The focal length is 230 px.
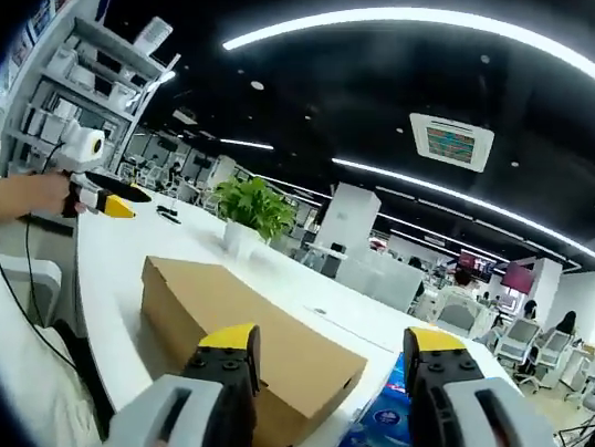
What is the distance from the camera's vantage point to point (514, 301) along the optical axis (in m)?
2.161

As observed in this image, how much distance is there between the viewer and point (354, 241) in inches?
215.92

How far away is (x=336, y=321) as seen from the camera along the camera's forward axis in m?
0.625

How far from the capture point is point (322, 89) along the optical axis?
104.78 inches

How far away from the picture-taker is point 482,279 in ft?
8.354

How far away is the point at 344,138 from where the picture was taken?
3.679 m

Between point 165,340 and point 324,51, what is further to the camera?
point 324,51

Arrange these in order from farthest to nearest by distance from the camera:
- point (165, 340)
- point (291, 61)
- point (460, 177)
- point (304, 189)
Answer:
point (304, 189)
point (460, 177)
point (291, 61)
point (165, 340)

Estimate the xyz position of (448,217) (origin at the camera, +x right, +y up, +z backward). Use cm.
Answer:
(345.5, 14.6, -455.2)

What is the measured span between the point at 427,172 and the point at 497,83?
226.7 centimetres

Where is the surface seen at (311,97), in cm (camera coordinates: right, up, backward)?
(15.6, 177.5, -295.0)

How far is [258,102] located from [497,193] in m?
4.269

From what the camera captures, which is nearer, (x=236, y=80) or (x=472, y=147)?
(x=472, y=147)

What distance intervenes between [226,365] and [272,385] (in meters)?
0.107

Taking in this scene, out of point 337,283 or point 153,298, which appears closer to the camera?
point 153,298

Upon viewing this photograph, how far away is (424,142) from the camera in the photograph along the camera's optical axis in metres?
2.441

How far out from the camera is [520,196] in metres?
2.255

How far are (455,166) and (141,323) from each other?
3657 mm

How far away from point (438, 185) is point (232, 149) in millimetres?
4592

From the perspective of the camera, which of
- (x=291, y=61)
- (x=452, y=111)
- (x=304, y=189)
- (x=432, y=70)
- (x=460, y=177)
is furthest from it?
(x=304, y=189)

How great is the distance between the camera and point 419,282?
1099 mm

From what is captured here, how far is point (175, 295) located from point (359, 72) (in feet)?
8.644

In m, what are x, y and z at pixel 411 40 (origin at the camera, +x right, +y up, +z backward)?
(0.910, 1.575, -1.336)
